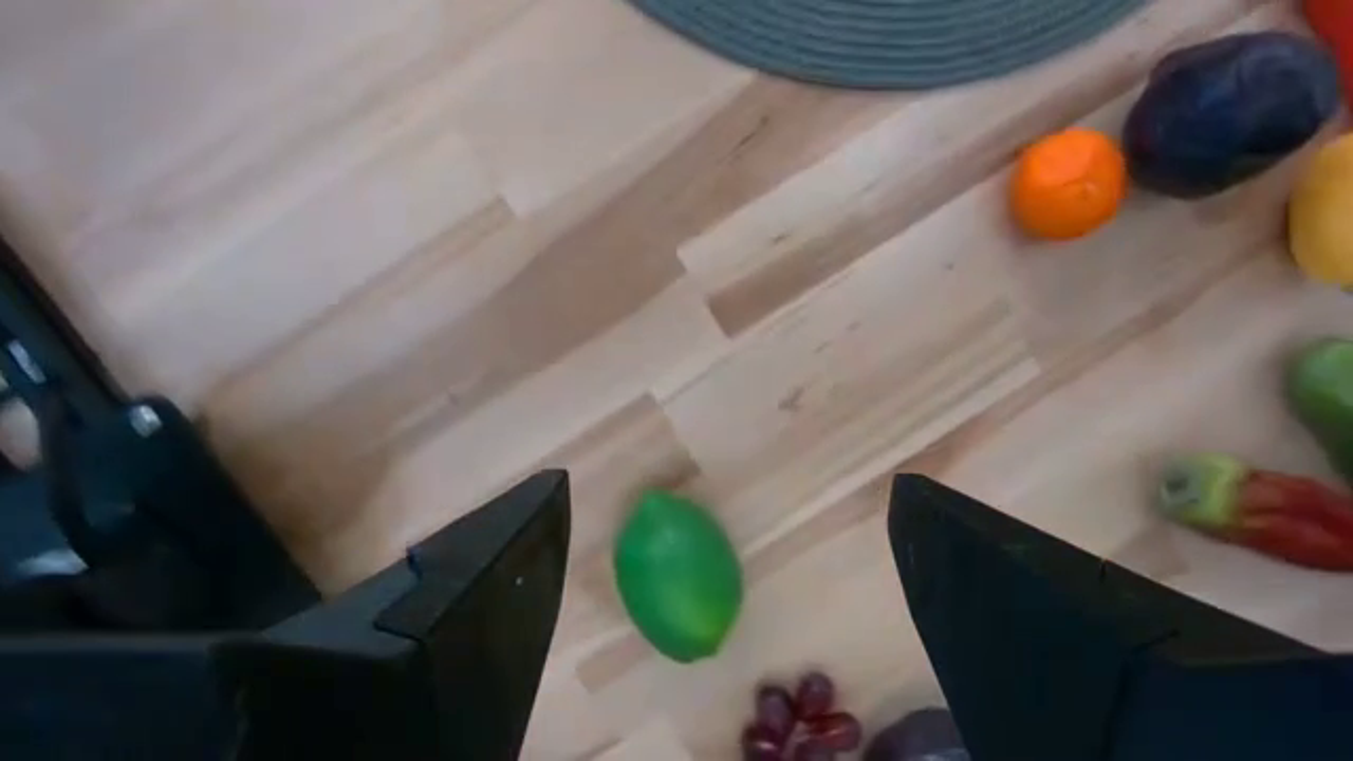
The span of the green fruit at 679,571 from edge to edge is 5.5 cm.
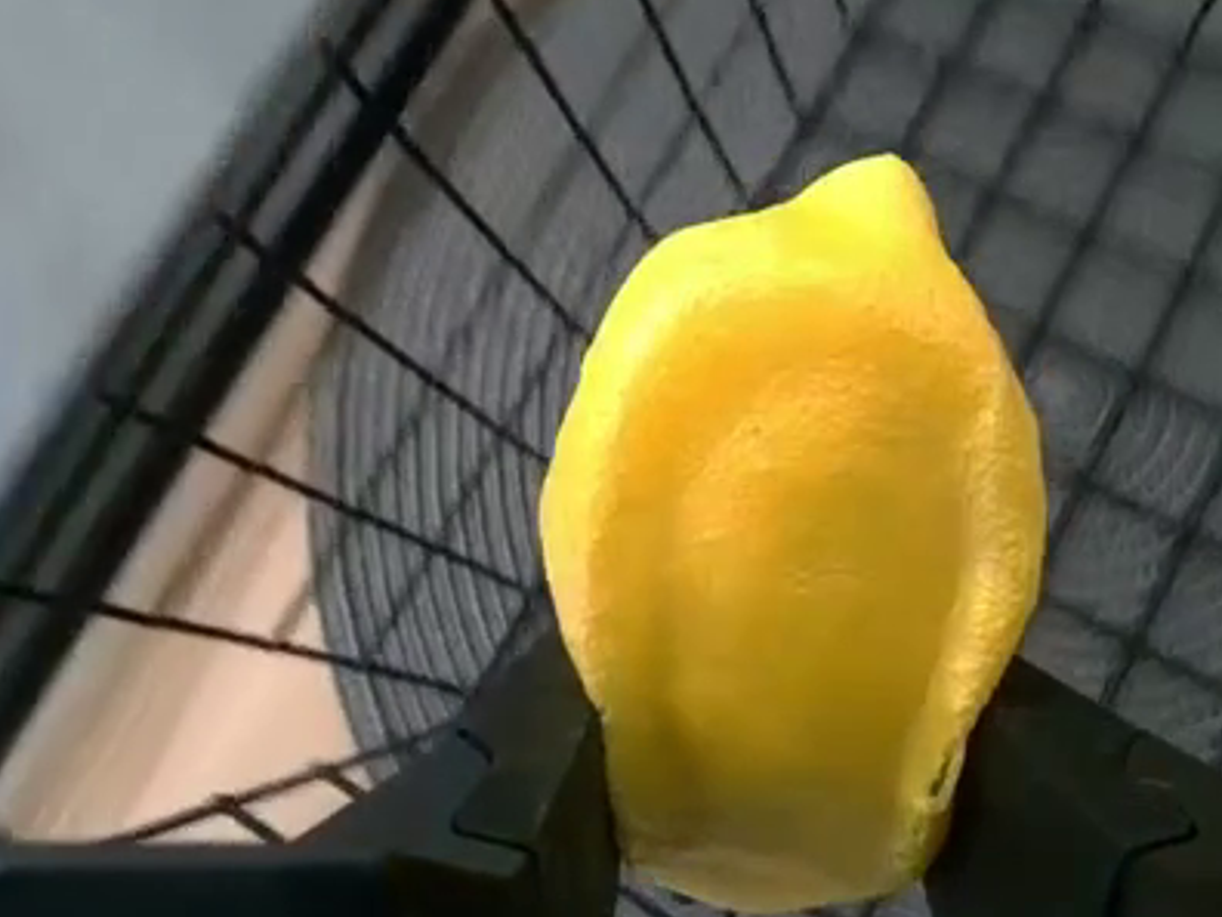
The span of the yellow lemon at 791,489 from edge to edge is 4.1 cm.
